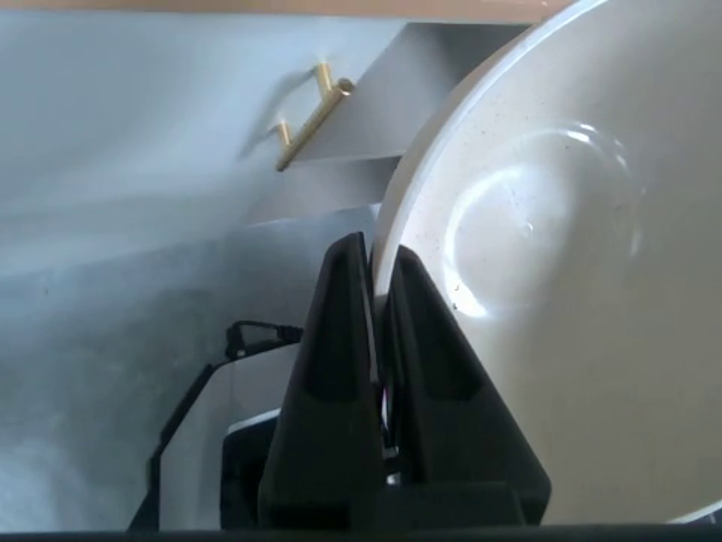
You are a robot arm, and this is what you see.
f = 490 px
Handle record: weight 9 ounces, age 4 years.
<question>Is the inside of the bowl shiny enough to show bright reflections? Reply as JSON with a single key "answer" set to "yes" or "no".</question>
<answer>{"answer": "yes"}</answer>
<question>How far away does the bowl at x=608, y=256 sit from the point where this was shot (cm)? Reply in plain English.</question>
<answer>Maybe 17.2 centimeters.</answer>
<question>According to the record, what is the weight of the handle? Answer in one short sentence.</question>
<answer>The handle weighs 9 ounces.</answer>
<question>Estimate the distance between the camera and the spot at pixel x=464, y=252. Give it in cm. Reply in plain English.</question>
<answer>16.1 centimeters from the camera.</answer>
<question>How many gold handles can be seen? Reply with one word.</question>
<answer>One</answer>
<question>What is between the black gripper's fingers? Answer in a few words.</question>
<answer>the rim of a cream bowl</answer>
